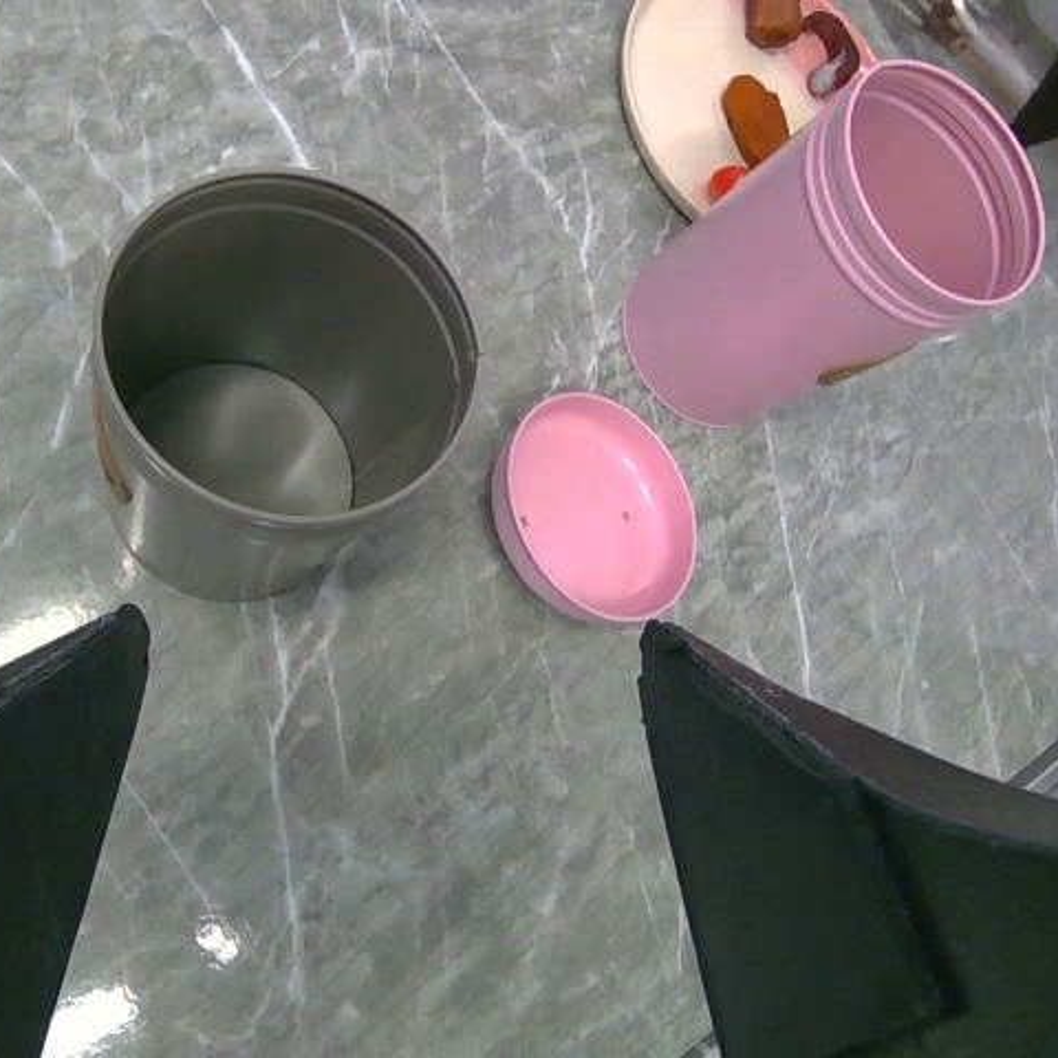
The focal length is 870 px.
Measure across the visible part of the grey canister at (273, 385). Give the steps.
Actual span ≈ 10.6 cm
Opposite edges: (93, 385), (474, 385)
Span in pixels = 474 − 93 = 381 px
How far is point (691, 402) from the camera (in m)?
0.45
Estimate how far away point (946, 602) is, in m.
0.50
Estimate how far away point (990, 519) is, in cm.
52.7
